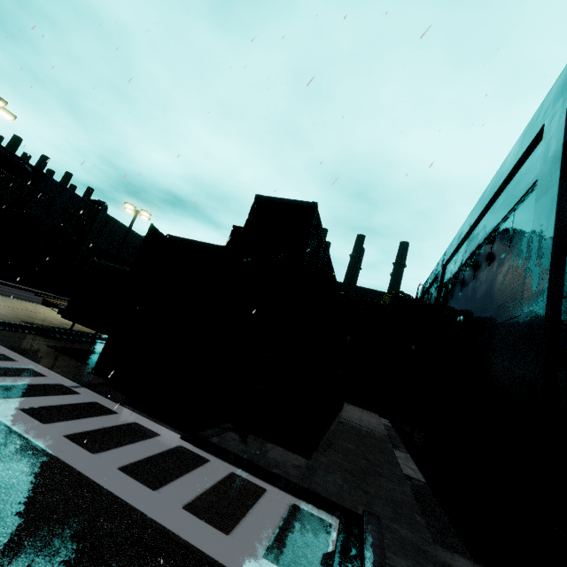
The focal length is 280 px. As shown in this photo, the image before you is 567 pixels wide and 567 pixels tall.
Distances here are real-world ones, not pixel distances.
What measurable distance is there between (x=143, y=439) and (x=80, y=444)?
1306 millimetres

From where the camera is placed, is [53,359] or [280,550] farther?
[53,359]

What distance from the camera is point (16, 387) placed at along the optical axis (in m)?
6.78

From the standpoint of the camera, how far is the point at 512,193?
8.89 m

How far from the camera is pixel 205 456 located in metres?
6.42

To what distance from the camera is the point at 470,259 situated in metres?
12.2

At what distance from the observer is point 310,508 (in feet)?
18.7

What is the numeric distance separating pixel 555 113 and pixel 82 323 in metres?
16.5

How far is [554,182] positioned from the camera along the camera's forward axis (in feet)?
19.8

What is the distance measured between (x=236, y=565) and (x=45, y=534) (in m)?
2.28

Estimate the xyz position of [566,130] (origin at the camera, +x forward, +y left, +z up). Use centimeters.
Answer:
(610, -609, 329)

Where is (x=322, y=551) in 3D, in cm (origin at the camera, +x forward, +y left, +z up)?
(448, -61, -424)

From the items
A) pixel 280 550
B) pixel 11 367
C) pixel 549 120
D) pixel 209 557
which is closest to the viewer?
pixel 209 557

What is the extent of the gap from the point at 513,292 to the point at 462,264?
640 cm

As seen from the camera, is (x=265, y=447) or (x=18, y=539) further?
(x=265, y=447)

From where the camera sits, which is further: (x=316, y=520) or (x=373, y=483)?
(x=373, y=483)

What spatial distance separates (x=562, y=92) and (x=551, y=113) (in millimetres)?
438

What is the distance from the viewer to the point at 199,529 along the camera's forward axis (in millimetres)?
4086

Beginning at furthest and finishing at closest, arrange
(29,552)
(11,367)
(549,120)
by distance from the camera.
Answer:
(11,367), (549,120), (29,552)

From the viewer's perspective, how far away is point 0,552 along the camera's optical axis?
9.35ft

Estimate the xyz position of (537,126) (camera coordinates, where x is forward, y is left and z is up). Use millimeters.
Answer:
(7648, -6848, 4242)

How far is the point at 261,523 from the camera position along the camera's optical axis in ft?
15.4

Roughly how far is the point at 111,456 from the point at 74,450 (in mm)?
603
